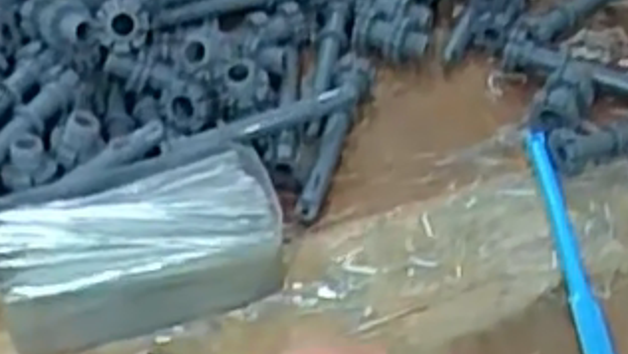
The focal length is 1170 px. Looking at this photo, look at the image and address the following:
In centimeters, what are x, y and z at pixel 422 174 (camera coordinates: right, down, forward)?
(5.2, -0.1, 55.9)

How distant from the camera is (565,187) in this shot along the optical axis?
547 millimetres

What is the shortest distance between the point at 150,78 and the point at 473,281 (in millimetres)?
184

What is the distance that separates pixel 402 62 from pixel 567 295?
6.62 inches

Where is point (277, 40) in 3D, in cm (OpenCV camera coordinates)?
(-1.9, -7.0, 61.0)

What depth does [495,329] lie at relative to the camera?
1.623 ft

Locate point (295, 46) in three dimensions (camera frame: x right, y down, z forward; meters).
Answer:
(-0.010, -0.067, 0.611)

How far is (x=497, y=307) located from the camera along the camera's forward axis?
1.648 feet

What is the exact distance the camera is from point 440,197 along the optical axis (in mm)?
548

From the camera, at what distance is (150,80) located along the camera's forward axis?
0.567m

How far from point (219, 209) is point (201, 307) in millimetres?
44

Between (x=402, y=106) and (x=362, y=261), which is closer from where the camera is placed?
(x=362, y=261)

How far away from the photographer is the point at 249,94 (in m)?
0.560

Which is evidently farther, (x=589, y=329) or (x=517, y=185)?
(x=517, y=185)

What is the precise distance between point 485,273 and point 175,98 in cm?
16.9

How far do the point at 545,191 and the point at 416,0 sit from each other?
0.463 ft

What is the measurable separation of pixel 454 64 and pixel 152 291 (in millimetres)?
218

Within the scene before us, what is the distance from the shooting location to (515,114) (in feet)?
1.928

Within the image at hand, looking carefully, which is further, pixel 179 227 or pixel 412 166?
pixel 412 166

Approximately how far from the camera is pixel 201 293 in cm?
49.5

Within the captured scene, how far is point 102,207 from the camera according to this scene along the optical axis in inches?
19.89
